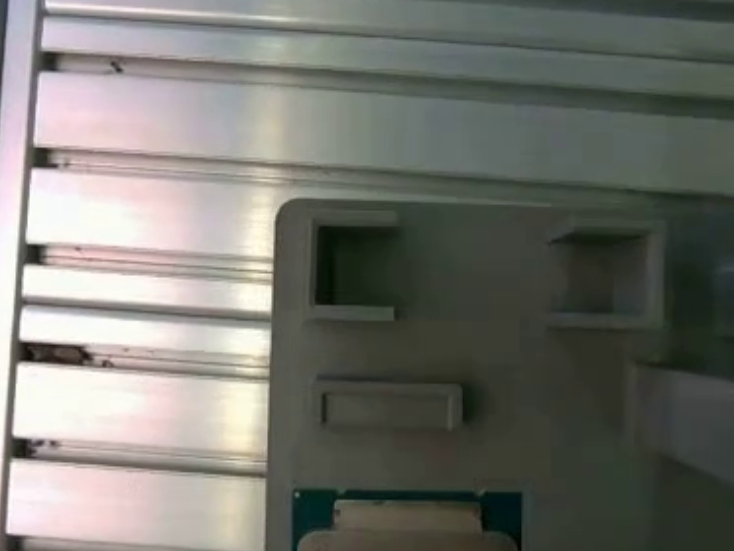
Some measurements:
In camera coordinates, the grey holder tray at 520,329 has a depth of 30.7 cm.
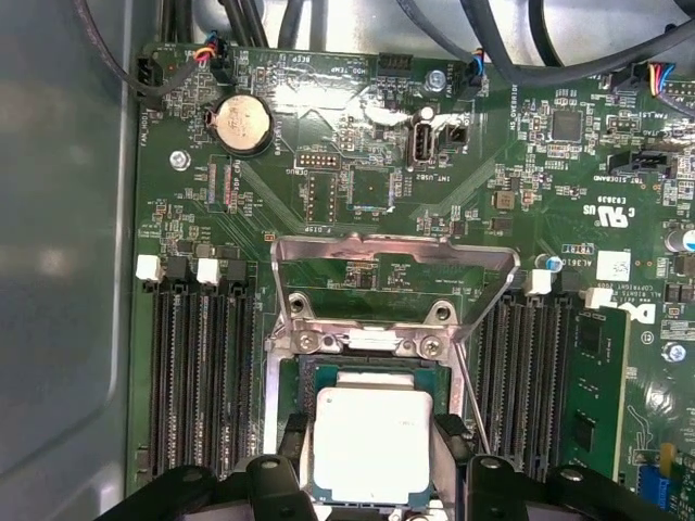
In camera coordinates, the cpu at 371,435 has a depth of 15.5 cm.
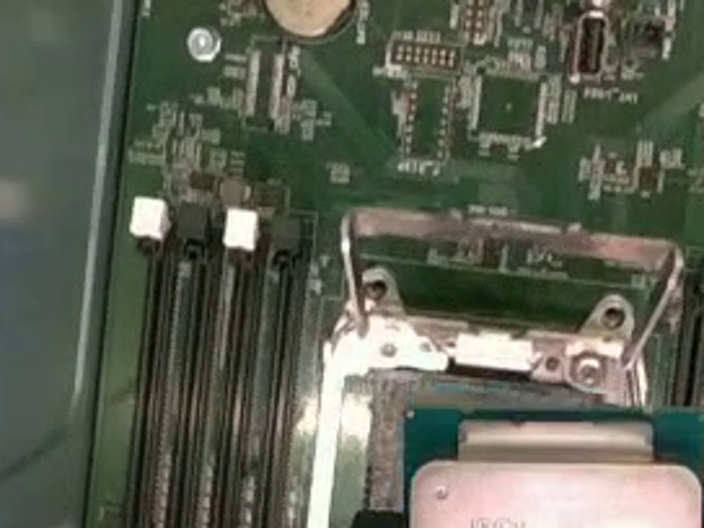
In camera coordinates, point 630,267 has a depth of 23.6 cm.
